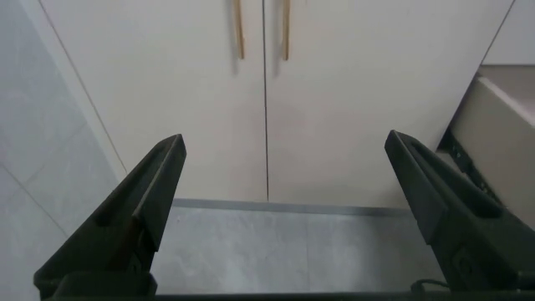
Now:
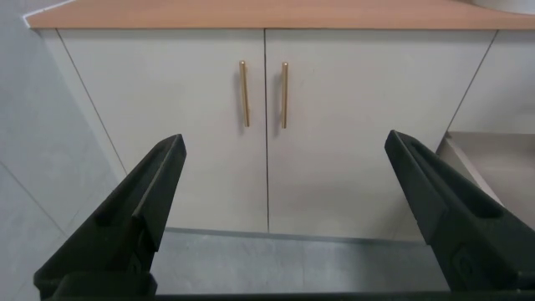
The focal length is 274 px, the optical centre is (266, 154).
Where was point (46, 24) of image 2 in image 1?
out of view
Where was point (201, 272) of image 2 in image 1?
[193, 246]
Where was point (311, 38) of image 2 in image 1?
out of view
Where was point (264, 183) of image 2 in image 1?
[263, 138]
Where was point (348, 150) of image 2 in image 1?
[360, 93]
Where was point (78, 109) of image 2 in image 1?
[45, 43]
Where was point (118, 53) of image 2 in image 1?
out of view
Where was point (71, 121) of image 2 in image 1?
[35, 54]
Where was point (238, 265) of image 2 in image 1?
[234, 239]
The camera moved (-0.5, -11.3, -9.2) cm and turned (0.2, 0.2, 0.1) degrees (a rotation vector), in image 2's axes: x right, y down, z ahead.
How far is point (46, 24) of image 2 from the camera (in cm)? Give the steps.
In image 1: out of view, so can't triangulate
Estimated depth ~ 49.4 cm
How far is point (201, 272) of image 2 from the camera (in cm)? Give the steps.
In image 1: (193, 246)
Lens distortion: small
With the camera's turn undone = (193, 246) rotated by (-0.2, -0.2, -0.1) degrees = (192, 247)
Shift in y = 247 - 272 = -25 px
Pixels from centre = 247 - 154 = 93 px
Depth = (focal length * move down - pixels from centre * move ahead) / shift = (274 * (-11.3) - 93 * (-9.2)) / (-25) = (-3096.2 - (-855.6)) / (-25) = -2240.6 / (-25) = 89.6 cm
